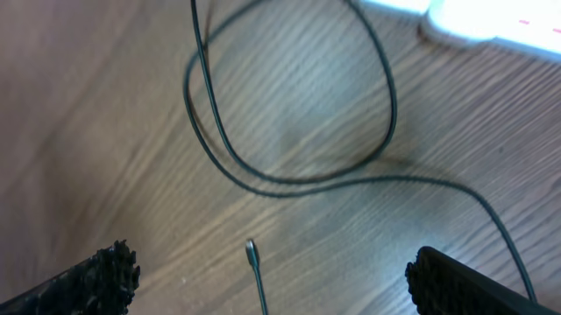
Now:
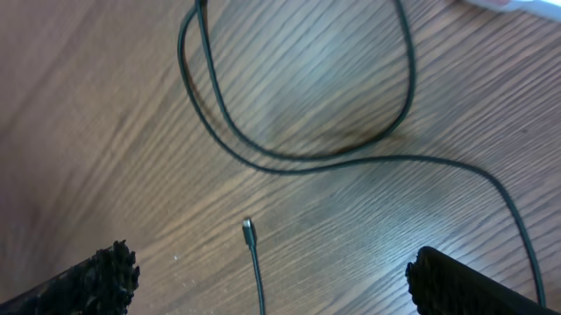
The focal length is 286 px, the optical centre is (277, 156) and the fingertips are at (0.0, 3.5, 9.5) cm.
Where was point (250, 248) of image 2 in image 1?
[253, 268]
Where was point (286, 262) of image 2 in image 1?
[288, 282]
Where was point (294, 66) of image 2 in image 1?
[288, 98]
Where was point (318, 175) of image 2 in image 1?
[314, 197]
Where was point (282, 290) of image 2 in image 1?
[286, 309]
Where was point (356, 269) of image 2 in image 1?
[355, 286]
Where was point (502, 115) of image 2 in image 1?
[479, 136]
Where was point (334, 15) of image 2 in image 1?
[320, 53]
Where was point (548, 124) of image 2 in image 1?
[522, 142]
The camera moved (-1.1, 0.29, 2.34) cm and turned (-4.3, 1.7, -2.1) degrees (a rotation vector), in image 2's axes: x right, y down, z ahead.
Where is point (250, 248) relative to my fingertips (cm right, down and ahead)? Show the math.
In image 1: (253, 268)
Lens distortion: small
Corrected for the turn = (253, 268) rotated by (4.3, -1.7, 2.1) degrees = (242, 243)
Shift in x = 242 - 250 = -8 px, too small to triangulate
Estimated depth ≈ 29.3 cm
Right of the camera = (x - centre x) · depth / focal length = (250 - 277) · 29.3 / 286 = -2.8 cm
Down from the camera = (y - centre y) · depth / focal length = (248 - 156) · 29.3 / 286 = 9.4 cm
Offset = (right, down, depth) - fingertips = (-2.8, 9.4, 29.3) - (0.0, 3.5, 9.5) = (-2.8, 5.9, 19.8) cm
Between the fingers? no
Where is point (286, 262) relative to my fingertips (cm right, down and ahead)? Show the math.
In image 1: (288, 282)
Lens distortion: small
Corrected for the turn = (288, 282) rotated by (4.3, -1.7, 2.1) degrees = (275, 257)
Shift in x = 275 - 286 = -11 px
Pixels from centre = 275 - 277 = -2 px
Depth = (focal length · move right - pixels from centre · move ahead) / shift = (286 · (-1.1) - (-2) · 2.34) / (-11) = (-314.6 - (-4.68)) / (-11) = -309.92 / (-11) = 28.2 cm
Right of the camera ≈ 0.8 cm
Down from the camera ≈ 10.6 cm
Offset = (right, down, depth) - fingertips = (0.8, 10.6, 28.2) - (0.0, 3.5, 9.5) = (0.8, 7.1, 18.7) cm
Between the fingers? no
